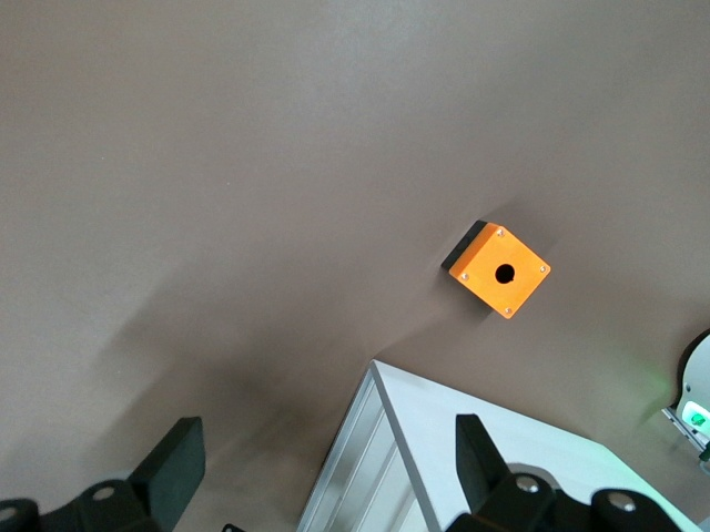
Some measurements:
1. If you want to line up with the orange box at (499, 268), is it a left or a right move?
right
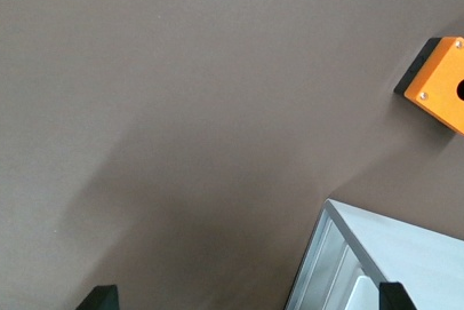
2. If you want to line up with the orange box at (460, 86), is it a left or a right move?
right
